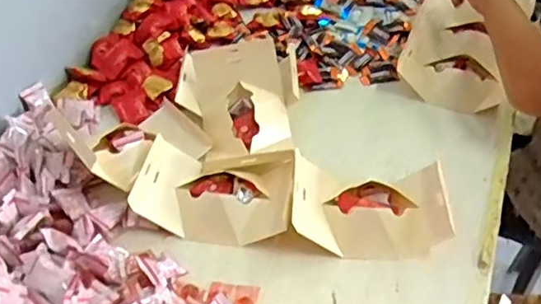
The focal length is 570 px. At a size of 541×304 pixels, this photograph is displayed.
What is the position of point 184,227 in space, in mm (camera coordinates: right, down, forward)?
(-109, 97, 727)

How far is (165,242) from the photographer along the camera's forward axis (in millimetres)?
715

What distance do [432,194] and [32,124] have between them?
571 mm

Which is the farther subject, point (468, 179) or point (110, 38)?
point (110, 38)

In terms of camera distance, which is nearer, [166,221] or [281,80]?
[166,221]

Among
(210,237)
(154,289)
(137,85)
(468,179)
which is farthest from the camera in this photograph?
(137,85)

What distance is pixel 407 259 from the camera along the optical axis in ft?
2.25

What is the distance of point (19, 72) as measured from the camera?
84.7 cm

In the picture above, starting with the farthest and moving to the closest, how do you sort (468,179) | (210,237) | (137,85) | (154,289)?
(137,85)
(468,179)
(210,237)
(154,289)

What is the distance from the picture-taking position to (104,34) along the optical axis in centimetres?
99.9

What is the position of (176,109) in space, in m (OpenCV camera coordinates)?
(-0.140, -0.064, 0.849)

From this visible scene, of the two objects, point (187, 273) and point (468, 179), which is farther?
point (468, 179)

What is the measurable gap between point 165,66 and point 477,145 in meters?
0.51

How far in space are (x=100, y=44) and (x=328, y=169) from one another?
0.46 metres

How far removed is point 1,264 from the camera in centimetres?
62.1

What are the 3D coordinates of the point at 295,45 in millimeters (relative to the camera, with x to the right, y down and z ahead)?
(43, -184, 984)

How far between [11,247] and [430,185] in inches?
19.76

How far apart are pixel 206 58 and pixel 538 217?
63.5cm

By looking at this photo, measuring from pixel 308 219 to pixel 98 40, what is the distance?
527mm

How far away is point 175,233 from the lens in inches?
28.36

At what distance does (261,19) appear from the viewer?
41.99 inches

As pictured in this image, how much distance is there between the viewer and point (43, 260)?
0.62 m

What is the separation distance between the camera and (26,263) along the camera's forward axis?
0.63 m
